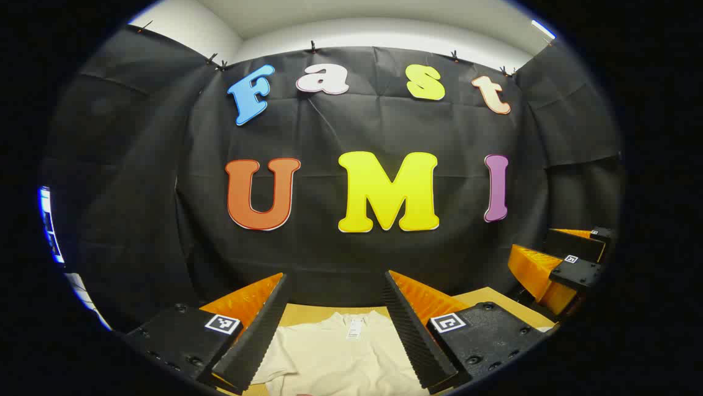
1. I want to know how far pixel (493, 104) is from pixel (329, 218). Use cm.
92.3 centimetres.
2. What's farther from the viewpoint: pixel (353, 326) or pixel (314, 118)?
Pixel (314, 118).
3. I need to know if pixel (382, 133) is closer than 100 centimetres to the camera. Yes or no?
Yes.
4. Pixel (314, 118) and pixel (382, 133): distance? Use cm.
24.2 centimetres.
